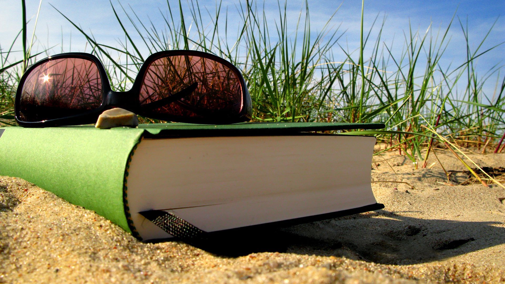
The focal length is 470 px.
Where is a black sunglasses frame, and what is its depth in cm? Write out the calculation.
Position in the image: (132, 94)
Endpoints: (16, 96), (247, 90)
Apparent size = sqrt((247 - 16)^2 + (96 - 90)^2) = 231 px
Real size: about 13.7 cm
Depth = focal length * real size / apparent size = 470 * 13.7 / 231 = 27.9 cm
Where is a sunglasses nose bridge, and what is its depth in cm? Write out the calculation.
Position in the image: (123, 100)
Endpoints: (107, 97), (139, 102)
Apparent size = sqrt((139 - 107)^2 + (102 - 97)^2) = 32 px
Real size: about 1.9 cm
Depth = focal length * real size / apparent size = 470 * 1.9 / 32 = 27.9 cm
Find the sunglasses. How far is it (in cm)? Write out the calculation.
Position in the image: (146, 96)
Endpoints: (16, 92), (247, 88)
Apparent size = sqrt((247 - 16)^2 + (92 - 88)^2) = 231 px
Real size: about 14.6 cm
Depth = focal length * real size / apparent size = 470 * 14.6 / 231 = 29.7 cm
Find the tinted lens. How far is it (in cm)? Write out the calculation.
Position in the image: (191, 90)
Endpoints: (142, 86), (243, 94)
Apparent size = sqrt((243 - 142)^2 + (94 - 86)^2) = 101 px
Real size: about 6.6 cm
Depth = focal length * real size / apparent size = 470 * 6.6 / 101 = 30.7 cm
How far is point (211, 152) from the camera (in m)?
0.205
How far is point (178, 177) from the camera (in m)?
0.200
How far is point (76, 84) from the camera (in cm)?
29.5
